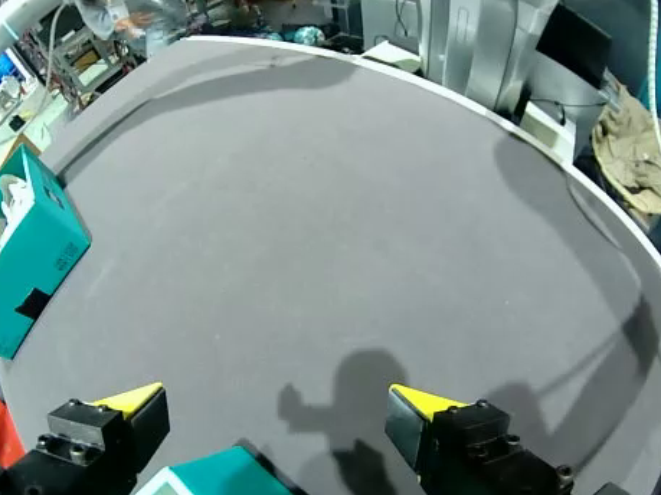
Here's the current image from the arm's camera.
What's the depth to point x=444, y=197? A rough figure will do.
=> I'd estimate 15 inches.
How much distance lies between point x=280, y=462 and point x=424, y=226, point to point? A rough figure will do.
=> Looks like 12 inches.
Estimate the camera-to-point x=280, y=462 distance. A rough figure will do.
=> It's about 10 inches away.
